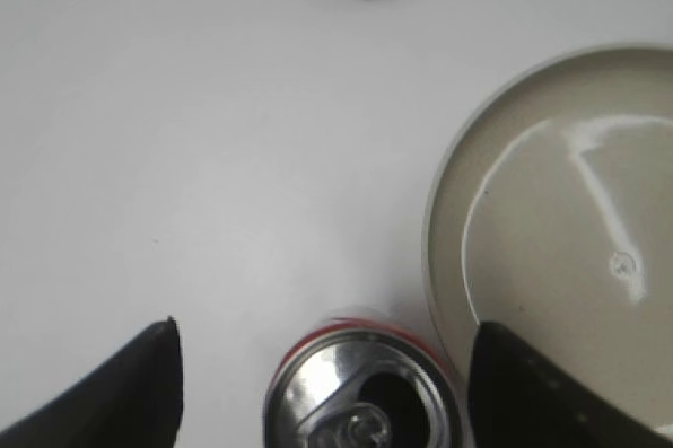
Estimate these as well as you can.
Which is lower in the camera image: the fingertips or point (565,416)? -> In the camera image, point (565,416) appears lower than the fingertips.
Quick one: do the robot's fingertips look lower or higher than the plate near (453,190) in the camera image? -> In the camera image, the robot's fingertips appear lower than the plate near (453,190).
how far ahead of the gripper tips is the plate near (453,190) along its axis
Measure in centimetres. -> Around 13.8 cm forward.
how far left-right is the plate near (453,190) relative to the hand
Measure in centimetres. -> I'd say 5.9 cm to the right.
